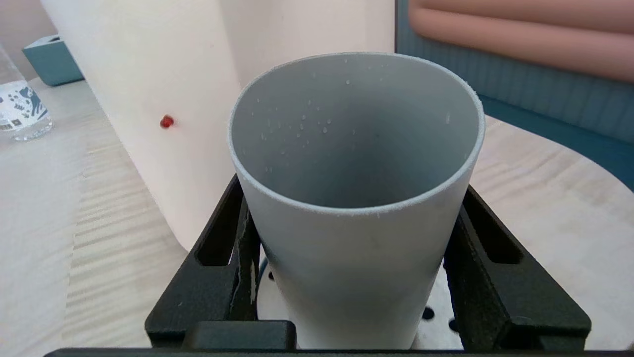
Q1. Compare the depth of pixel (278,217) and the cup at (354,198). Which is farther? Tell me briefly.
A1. the cup at (354,198)

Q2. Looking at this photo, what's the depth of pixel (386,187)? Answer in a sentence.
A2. It's roughly 140 millimeters from the lens.

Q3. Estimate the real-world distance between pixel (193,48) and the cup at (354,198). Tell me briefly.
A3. Roughly 100 millimeters in a straight line.

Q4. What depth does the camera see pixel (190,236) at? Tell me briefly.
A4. Depth: 235 millimeters.

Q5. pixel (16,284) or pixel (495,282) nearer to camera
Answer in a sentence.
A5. It's pixel (495,282).

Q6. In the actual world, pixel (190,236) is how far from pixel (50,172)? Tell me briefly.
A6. Best guess: 323 millimeters.

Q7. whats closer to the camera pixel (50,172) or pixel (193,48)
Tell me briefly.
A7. Looks like pixel (193,48).

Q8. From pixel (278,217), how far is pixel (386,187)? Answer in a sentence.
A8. My estimate is 78 millimeters.

